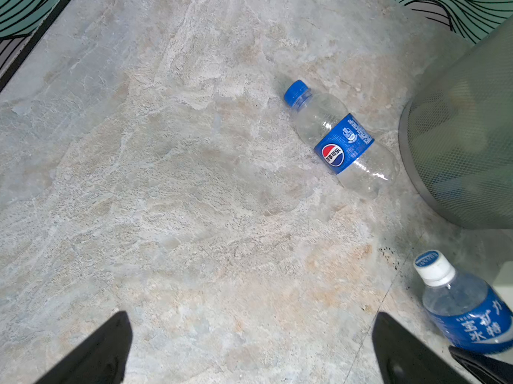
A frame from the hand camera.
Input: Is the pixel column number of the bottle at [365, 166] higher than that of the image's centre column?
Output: yes
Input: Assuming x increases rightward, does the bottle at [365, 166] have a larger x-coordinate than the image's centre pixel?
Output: yes
